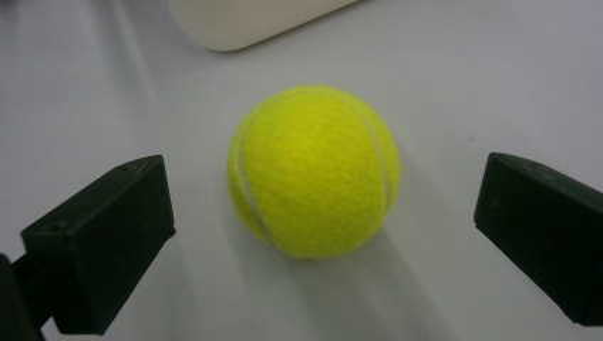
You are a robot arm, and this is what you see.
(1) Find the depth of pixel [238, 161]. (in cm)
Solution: Approximately 10.6 centimeters
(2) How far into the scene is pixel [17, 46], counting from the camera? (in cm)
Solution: Approximately 23.5 centimeters
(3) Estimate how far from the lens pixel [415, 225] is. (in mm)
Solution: Approximately 147 millimeters
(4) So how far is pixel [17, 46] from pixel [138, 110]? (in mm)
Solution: Approximately 133 millimeters
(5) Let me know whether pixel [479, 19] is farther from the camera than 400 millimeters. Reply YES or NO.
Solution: NO
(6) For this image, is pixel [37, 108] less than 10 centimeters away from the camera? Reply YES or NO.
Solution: NO
